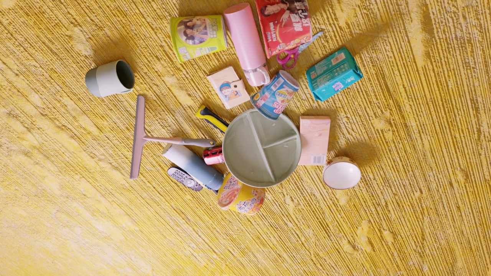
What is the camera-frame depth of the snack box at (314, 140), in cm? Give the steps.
Edges: (315, 115), (313, 165)
True size across the line of sight: about 14.6 cm
Size in the image = sqrt((315 - 313)^2 + (165 - 115)^2) = 50 px
Focal length: about 350 px
Distance = focal length * true size / size in the image = 350 * 14.6 / 50 = 102.2 cm
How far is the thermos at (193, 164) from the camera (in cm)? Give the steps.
Edges: (166, 145), (220, 186)
True size across the line of sight: about 21.7 cm
Size in the image = sqrt((220 - 166)^2 + (186 - 145)^2) = 68 px
Distance = focal length * true size / size in the image = 350 * 21.7 / 68 = 111.7 cm
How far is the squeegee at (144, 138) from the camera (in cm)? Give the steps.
Edges: (132, 142), (215, 142)
True size across the line of sight: about 24.7 cm
Size in the image = 215 - 132 = 83 px
Distance = focal length * true size / size in the image = 350 * 24.7 / 83 = 104.2 cm
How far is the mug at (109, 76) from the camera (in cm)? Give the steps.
Edges: (85, 85), (133, 74)
True size across the line of sight: about 13.5 cm
Size in the image = sqrt((133 - 85)^2 + (85 - 74)^2) = 49 px
Distance = focal length * true size / size in the image = 350 * 13.5 / 49 = 96.4 cm
